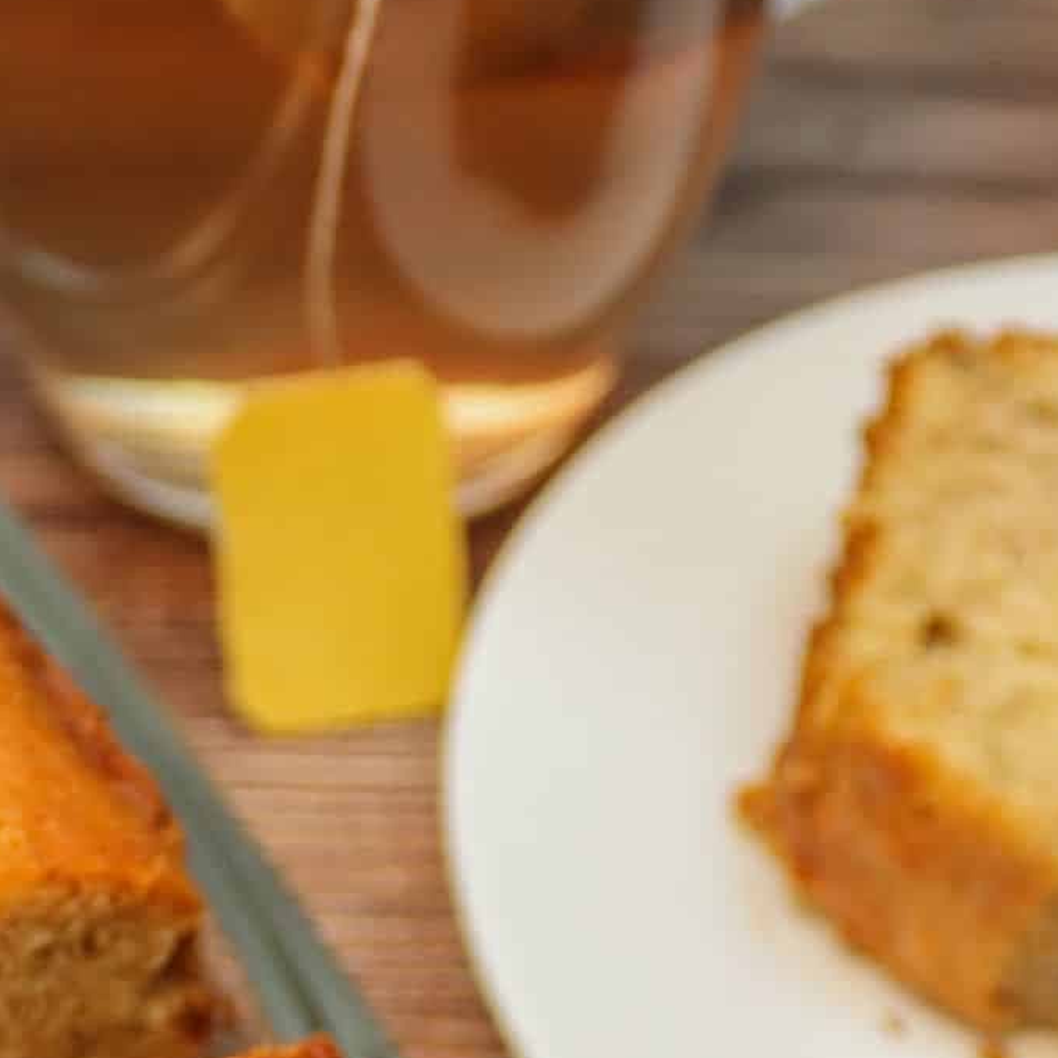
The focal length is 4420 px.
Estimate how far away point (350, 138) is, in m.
0.364
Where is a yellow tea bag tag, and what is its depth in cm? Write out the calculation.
Position in the image: (338, 548)
Endpoints: (330, 724), (347, 363)
Span in the image = sqrt((347 - 330)^2 + (724 - 363)^2) = 361 px
True span ≈ 3.1 cm
Depth = focal length * true span / span in the image = 4420 * 3.1 / 361 = 38.0 cm
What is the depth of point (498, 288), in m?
0.385
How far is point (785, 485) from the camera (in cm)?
38.9
